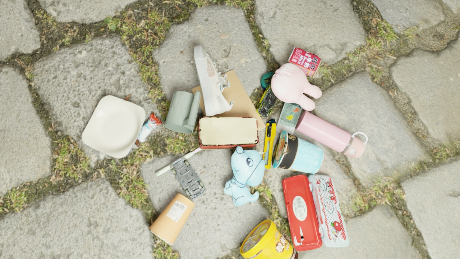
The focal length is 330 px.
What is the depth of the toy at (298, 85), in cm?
98.3
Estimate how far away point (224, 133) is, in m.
0.894
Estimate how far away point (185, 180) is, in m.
0.913
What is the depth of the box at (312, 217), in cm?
88.8
